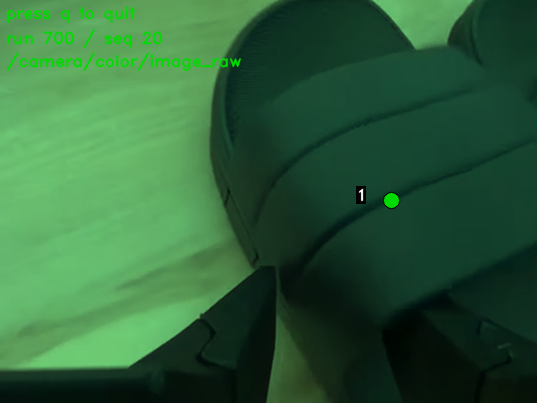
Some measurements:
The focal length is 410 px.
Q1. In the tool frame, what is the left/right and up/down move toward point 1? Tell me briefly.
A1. The offset is 1.3 centimeters right and 2.6 centimeters up.

